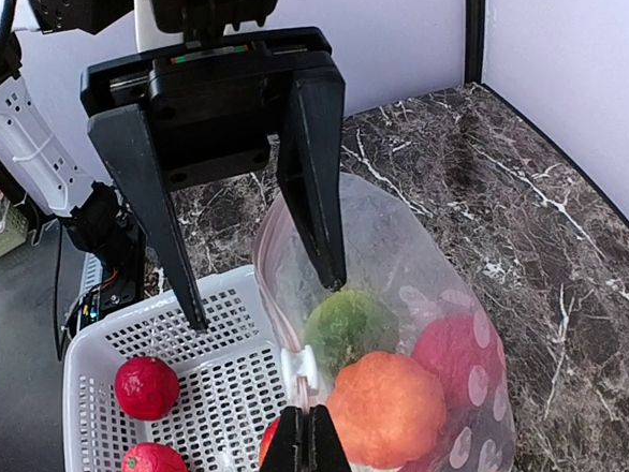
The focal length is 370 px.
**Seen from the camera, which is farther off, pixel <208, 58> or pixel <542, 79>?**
pixel <542, 79>

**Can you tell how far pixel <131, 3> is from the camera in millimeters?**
172

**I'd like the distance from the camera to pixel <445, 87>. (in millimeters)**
736

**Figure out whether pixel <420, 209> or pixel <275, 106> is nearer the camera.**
pixel <275, 106>

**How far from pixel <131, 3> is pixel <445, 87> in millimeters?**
718

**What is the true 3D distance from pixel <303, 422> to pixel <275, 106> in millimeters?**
115

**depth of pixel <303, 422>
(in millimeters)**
87

